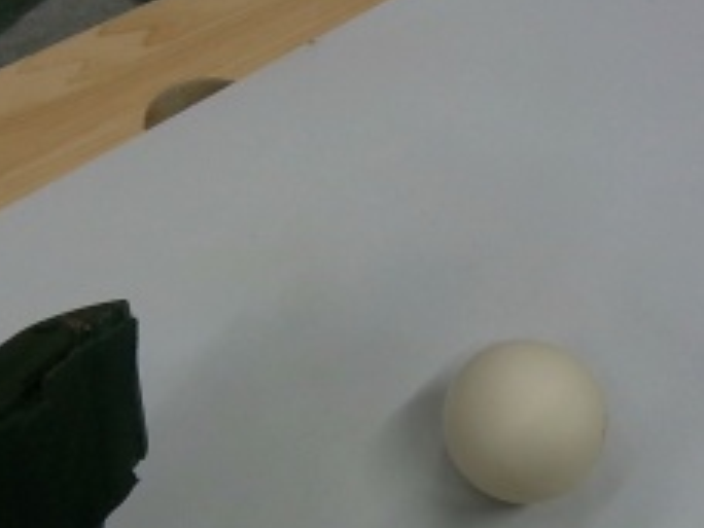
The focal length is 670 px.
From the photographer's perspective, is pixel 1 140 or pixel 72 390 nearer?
pixel 72 390

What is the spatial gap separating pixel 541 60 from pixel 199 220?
0.528ft

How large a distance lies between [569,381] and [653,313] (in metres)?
0.072

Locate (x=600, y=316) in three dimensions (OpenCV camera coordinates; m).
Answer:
(0.079, 0.017, 0.205)

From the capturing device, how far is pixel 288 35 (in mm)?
329

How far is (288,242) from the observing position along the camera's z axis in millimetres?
224

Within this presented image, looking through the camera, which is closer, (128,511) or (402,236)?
(128,511)

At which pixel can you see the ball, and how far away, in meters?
[526,418], 0.147 meters

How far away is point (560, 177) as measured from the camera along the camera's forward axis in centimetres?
24.3

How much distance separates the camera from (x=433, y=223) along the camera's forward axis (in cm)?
22.9

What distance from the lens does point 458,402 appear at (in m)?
0.156

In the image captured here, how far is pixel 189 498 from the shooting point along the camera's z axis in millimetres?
172

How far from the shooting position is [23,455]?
6.7 cm

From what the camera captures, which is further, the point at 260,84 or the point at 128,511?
the point at 260,84

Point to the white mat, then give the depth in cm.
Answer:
[680, 168], 24.7 cm

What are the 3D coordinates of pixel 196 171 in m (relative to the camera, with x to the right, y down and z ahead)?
(-0.054, -0.032, 0.244)

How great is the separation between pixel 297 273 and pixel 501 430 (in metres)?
0.091

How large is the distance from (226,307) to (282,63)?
0.397ft

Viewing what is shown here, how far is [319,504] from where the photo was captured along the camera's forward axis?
17.0cm
